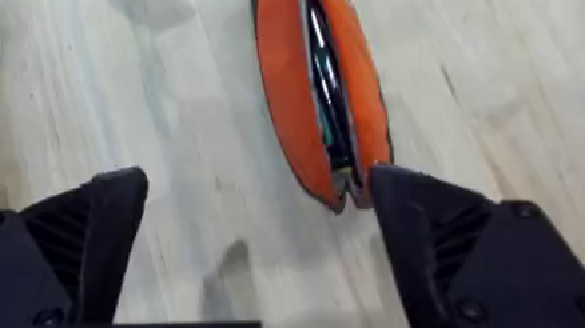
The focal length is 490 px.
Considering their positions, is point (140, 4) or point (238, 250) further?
point (140, 4)

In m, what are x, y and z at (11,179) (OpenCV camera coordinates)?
(-0.251, 0.014, 0.419)

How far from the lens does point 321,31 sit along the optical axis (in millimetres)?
330

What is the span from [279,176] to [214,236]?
0.073m

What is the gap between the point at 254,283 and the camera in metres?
0.393

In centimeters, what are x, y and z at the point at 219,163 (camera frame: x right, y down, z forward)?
(-6.2, -0.1, 41.3)

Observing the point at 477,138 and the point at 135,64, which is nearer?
the point at 477,138

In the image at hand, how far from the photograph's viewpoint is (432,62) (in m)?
0.419

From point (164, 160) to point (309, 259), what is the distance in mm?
147

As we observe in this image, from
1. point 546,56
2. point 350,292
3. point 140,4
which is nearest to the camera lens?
point 350,292

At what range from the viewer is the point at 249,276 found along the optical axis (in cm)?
39.4

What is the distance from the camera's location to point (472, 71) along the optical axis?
41.6 centimetres

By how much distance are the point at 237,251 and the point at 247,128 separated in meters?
0.103

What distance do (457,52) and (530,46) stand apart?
0.059m

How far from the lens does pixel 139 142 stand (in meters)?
0.420

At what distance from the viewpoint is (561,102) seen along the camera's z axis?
40.8 centimetres

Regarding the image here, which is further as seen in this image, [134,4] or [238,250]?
[134,4]

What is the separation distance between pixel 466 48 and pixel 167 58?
0.259m

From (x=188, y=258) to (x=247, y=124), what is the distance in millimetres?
122

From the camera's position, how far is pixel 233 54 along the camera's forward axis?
0.430m

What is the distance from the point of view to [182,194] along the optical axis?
409mm

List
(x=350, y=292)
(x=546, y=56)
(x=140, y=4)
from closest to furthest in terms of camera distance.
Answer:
(x=350, y=292) → (x=546, y=56) → (x=140, y=4)

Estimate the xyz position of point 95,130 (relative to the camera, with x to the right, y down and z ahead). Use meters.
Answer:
(-0.176, -0.030, 0.423)
